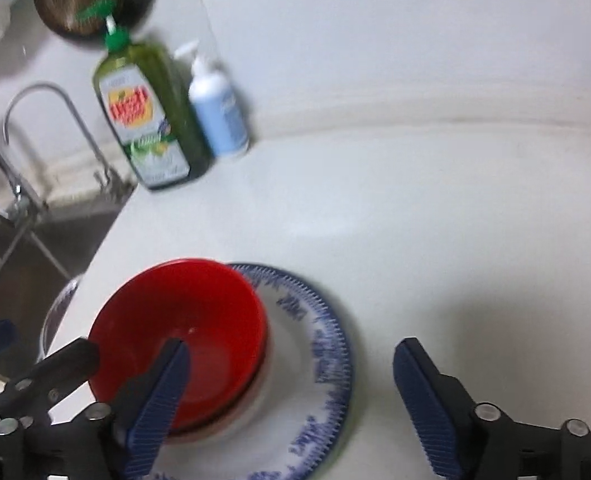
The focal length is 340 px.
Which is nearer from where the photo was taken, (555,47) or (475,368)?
(475,368)

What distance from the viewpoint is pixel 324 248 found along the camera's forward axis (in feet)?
1.093

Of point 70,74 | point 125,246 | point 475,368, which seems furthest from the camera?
point 70,74

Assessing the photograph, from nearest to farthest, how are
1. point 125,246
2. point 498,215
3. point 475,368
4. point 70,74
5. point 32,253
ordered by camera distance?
1. point 475,368
2. point 498,215
3. point 125,246
4. point 70,74
5. point 32,253

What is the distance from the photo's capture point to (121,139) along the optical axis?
410 millimetres

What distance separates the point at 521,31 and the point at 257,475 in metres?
0.590

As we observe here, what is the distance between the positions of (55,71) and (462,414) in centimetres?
68.5

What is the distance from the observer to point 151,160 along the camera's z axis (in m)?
0.437

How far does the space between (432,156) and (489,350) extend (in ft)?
0.873

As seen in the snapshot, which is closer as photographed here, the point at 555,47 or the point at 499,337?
the point at 499,337

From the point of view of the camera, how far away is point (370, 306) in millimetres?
277

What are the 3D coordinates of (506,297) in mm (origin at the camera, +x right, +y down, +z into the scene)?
(180, 48, 252)

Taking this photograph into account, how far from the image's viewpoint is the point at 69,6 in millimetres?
325

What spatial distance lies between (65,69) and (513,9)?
70.9 centimetres

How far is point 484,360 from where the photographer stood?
220mm

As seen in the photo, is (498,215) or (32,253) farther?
(32,253)

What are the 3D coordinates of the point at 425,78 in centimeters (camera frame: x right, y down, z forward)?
(18.8, -23.3, 43.4)

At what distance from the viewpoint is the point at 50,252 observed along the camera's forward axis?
0.618m

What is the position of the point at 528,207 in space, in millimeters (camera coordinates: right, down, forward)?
(257, -37, 315)

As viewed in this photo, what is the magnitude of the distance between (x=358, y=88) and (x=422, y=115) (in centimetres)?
10.4

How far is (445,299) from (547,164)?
0.270m

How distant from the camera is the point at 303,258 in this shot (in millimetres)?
329

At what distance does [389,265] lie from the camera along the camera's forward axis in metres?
0.303
